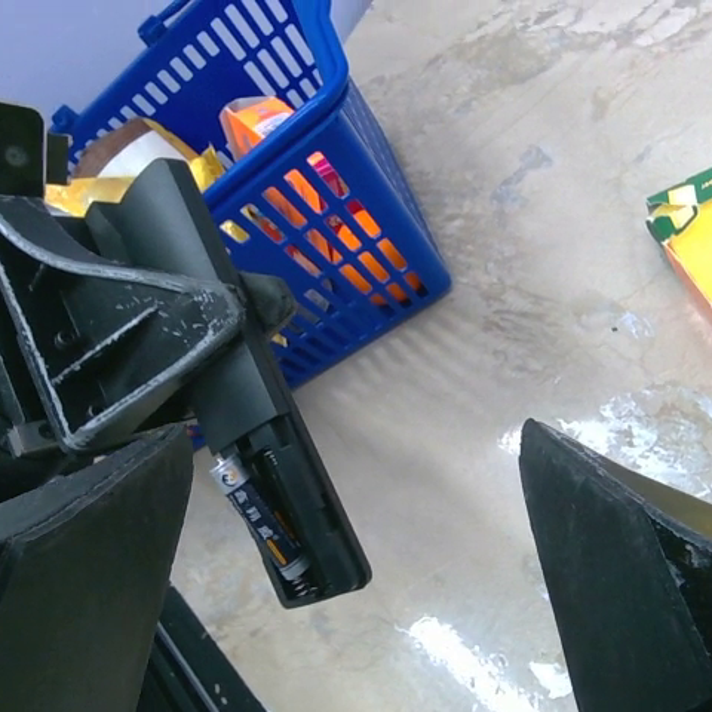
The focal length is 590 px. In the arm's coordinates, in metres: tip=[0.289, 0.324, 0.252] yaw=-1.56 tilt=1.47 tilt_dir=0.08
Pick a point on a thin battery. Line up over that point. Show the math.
Thin battery: pixel (230, 473)
Going straight down, the gripper lands at: (601, 594)
Error right in the image ≈ -0.050 m
Error up in the image ≈ 0.003 m
Image right, in the arm's axes = (cos(yaw), sin(yaw)) = (cos(-1.56), sin(-1.56)) = (0.011, -1.000)
Image up, in the arm's axes = (-sin(yaw), cos(yaw)) = (1.000, 0.011)
Move = error right × image right + error up × image up = -0.050 × (0.011, -1.000) + 0.003 × (1.000, 0.011) = (0.002, 0.050) m
Target = tip + move = (0.289, 0.324) + (0.002, 0.050) = (0.291, 0.374) m
Distance to move = √(0.002² + 0.050²) = 0.050 m
Lined up before moving (within 0.02 m)? 0.050 ≥ 0.02, so no
